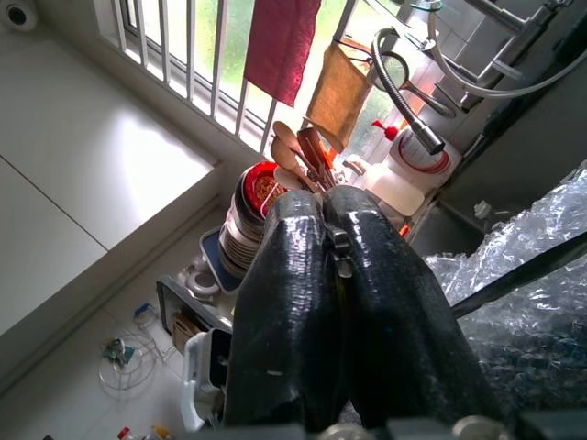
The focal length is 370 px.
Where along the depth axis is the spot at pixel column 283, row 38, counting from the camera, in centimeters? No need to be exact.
~83cm
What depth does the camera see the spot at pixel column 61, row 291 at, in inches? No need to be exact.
~38in
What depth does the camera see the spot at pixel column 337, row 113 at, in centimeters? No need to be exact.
~85cm
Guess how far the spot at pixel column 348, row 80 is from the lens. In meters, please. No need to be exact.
~0.79m
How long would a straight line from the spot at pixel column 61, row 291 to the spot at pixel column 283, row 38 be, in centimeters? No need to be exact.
~86cm
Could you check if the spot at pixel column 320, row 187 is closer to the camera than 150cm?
yes
